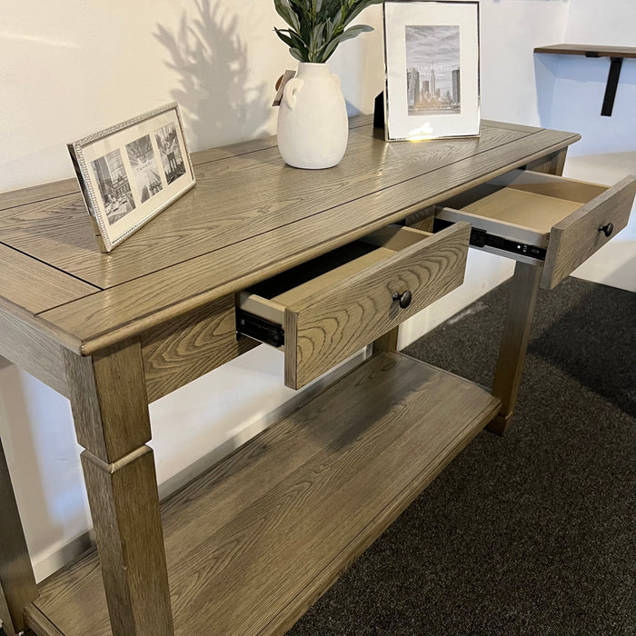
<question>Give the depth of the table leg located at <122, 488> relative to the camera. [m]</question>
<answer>1.61 metres.</answer>
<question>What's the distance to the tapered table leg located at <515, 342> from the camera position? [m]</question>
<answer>2.85 metres.</answer>
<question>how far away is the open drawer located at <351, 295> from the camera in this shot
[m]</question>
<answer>1.74 metres.</answer>
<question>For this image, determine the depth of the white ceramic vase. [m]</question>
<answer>2.14 metres.</answer>
